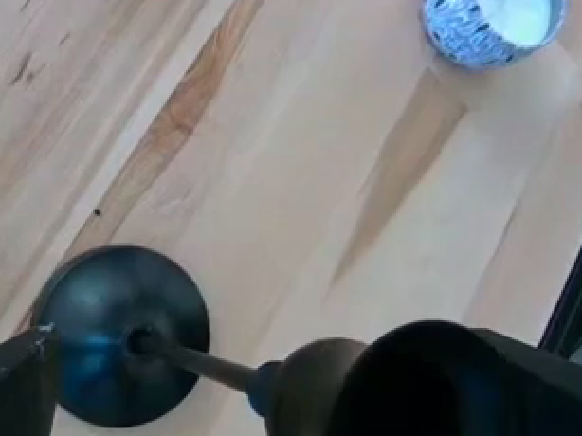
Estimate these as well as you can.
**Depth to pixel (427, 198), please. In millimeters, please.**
approximately 314 millimeters

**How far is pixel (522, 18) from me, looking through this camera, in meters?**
approximately 0.313 meters

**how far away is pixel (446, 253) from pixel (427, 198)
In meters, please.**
approximately 0.029 meters

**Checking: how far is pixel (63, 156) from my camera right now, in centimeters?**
approximately 22.8 centimeters

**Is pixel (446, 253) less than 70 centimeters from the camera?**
yep

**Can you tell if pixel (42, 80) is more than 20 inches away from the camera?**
nope

